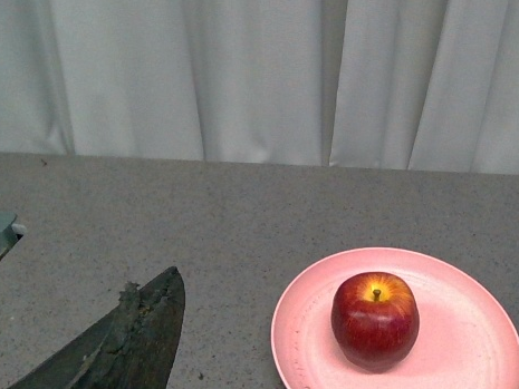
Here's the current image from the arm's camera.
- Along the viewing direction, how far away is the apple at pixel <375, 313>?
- 0.365 m
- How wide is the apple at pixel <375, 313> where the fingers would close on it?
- 0.074 m
